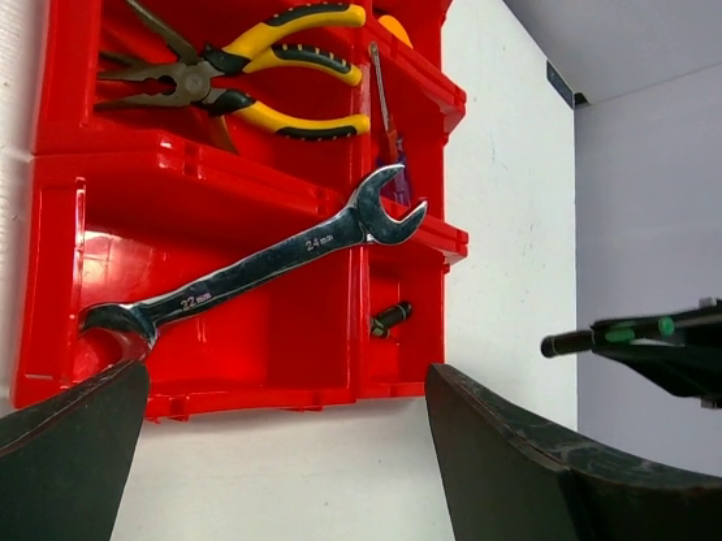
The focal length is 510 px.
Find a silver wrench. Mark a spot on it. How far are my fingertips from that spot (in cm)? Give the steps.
Where the fingertips would meet: at (284, 374), depth ~ 14.9 cm
Silver wrench: at (362, 221), depth ~ 30.5 cm
Ahead = object depth - fingertip depth = 30.5 - 14.9 = 15.6 cm
Right of the fingertips ~ 4.1 cm
Down from the fingertips ~ -7.4 cm
Distance = sqrt(ahead**2 + right**2 + down**2) = sqrt(15.6**2 + 4.1**2 + (-7.4)**2) = 17.7 cm
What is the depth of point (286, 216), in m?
0.292
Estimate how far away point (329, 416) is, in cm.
40.8
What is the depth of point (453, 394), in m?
0.123
